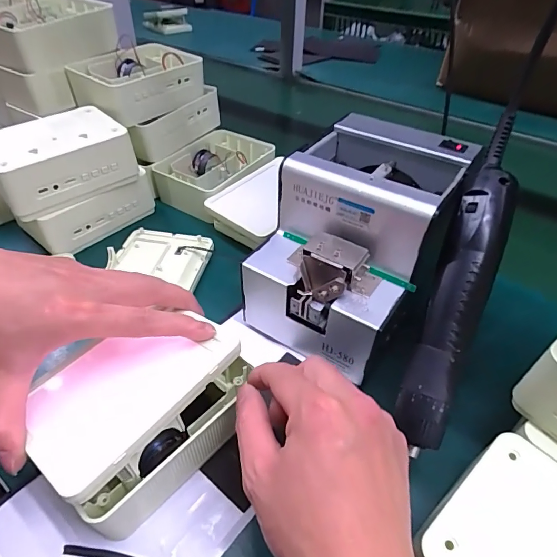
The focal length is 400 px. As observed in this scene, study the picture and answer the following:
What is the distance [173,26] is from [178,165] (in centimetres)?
89.5

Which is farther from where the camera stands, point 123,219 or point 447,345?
point 123,219

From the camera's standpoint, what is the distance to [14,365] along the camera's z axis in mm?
225

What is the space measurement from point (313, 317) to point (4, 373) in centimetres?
20.8

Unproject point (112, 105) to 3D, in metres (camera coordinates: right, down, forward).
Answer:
(-0.192, -0.199, 0.464)

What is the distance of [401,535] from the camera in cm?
17.8

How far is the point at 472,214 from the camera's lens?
0.937 feet

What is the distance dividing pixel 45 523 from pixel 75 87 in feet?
1.498

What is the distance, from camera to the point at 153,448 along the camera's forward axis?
267 mm

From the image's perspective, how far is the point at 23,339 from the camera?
22.3 centimetres

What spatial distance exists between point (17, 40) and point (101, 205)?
0.200 m

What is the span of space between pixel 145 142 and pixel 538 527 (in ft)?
1.738

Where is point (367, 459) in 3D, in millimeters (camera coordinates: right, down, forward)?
(42, 86, 189)

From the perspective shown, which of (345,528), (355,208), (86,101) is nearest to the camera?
(345,528)

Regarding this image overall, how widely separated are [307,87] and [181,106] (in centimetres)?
50.4

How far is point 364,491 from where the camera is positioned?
180 millimetres

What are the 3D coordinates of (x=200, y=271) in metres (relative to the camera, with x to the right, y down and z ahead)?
(-0.083, -0.007, 0.423)

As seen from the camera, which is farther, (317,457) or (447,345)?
(447,345)

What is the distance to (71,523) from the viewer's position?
26.0 cm

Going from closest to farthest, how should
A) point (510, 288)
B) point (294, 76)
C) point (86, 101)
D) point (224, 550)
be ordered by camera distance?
1. point (224, 550)
2. point (510, 288)
3. point (86, 101)
4. point (294, 76)

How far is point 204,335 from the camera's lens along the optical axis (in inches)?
10.74

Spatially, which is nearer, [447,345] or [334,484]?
[334,484]

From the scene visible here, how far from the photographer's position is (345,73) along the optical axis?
3.342 feet
